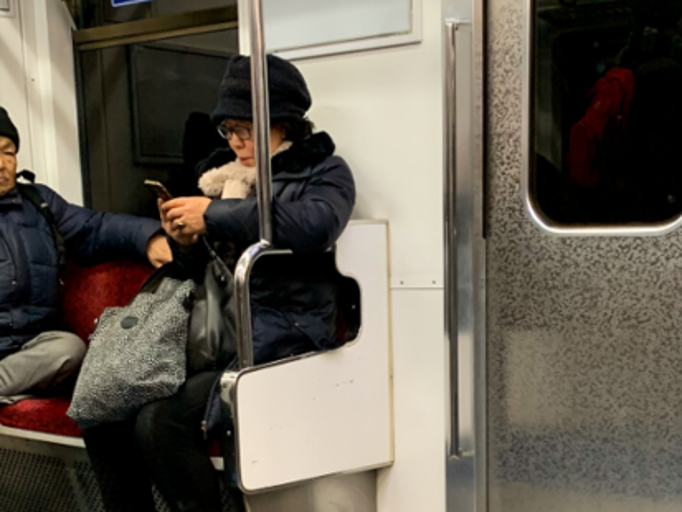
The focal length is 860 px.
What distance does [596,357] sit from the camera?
8.07ft

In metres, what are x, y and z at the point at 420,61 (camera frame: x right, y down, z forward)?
(0.25, -0.61, 2.65)

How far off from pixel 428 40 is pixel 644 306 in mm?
1009

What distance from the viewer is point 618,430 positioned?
244 centimetres

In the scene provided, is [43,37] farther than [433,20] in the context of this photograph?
Yes

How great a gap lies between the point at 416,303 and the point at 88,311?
136cm

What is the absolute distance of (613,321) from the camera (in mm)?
2424

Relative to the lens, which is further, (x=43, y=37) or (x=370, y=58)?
(x=43, y=37)

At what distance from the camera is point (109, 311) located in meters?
2.65

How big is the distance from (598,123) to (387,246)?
29.6 inches

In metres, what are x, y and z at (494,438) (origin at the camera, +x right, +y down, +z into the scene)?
(0.47, 0.55, 2.67)

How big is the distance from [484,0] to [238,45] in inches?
42.9

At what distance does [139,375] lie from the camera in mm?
2396

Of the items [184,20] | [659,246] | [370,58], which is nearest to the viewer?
[659,246]

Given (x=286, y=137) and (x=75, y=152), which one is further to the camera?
(x=75, y=152)

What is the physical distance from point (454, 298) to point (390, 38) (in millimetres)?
839

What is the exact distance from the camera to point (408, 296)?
2.73 m

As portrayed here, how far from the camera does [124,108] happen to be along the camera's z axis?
3.78 m

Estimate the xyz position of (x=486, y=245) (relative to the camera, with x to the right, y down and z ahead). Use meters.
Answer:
(0.44, -0.03, 2.61)

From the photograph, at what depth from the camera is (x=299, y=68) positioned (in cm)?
294

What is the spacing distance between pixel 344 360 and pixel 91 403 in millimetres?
747

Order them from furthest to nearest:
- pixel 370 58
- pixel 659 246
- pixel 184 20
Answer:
pixel 184 20, pixel 370 58, pixel 659 246

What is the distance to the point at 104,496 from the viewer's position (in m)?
2.61
